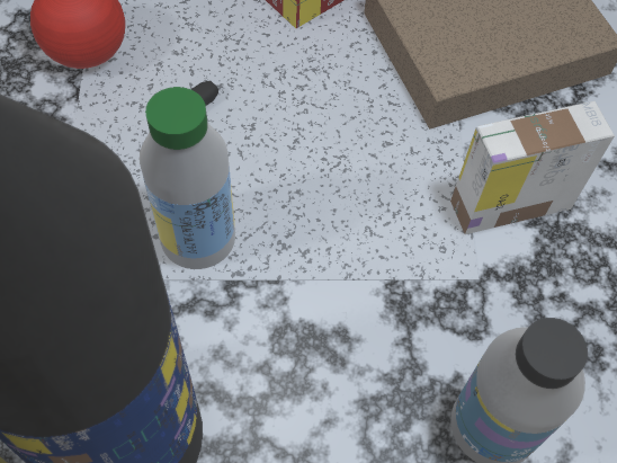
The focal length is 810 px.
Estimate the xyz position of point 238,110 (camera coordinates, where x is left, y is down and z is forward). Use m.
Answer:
(0.049, -0.085, 0.575)

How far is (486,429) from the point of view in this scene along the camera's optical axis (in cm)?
41.5

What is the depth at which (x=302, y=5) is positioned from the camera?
598 mm

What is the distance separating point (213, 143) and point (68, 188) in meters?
0.205

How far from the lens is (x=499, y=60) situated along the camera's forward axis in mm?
565

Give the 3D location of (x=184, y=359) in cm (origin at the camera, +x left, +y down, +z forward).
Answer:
(5.7, 5.9, 37.4)

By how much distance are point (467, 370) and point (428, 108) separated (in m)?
0.185

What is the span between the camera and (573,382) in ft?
1.239

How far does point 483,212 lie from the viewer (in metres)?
0.509

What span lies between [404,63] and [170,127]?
0.752 feet

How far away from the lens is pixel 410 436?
18.27 inches

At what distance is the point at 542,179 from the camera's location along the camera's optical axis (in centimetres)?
49.3

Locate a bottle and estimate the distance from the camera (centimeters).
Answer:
(19, 272), 22.5 centimeters

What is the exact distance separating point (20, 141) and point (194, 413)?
0.756 feet

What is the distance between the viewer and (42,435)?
11.86 inches

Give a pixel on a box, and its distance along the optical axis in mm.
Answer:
[529,166], 474 mm
